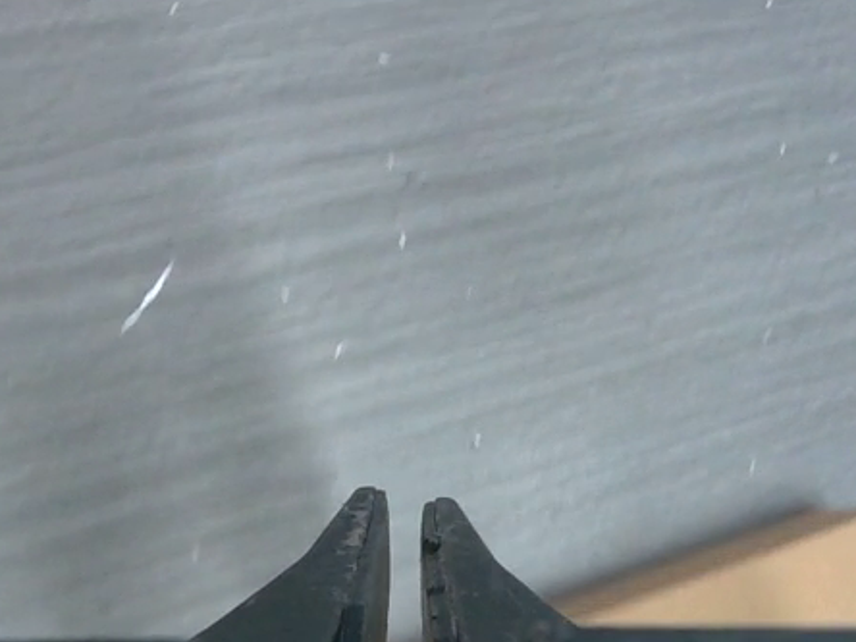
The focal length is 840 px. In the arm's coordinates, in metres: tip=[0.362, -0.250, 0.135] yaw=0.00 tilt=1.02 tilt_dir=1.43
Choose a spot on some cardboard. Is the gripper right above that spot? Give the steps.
Cardboard: pixel (808, 575)
Spot straight below the gripper: (318, 513)
Gap right in the image ≈ 0.153 m
Gap up in the image ≈ -0.019 m
Image right, in the arm's axes = (cos(yaw), sin(yaw)) = (cos(0.00), sin(0.00)) = (1.000, 0.000)
Image up, in the arm's axes = (-sin(yaw), cos(yaw)) = (0.000, 1.000)
Move = gap right × image right + gap up × image up = 0.153 × (1.000, 0.000) + (-0.019) × (0.000, 1.000) = (0.153, -0.019) m
New position = tip + move = (0.362, -0.250) + (0.153, -0.019) = (0.515, -0.269) m
Distance to move = √(0.153² + (-0.019)²) = 0.154 m
Lined up (within 0.02 m)? 0.154 ≥ 0.02, so no
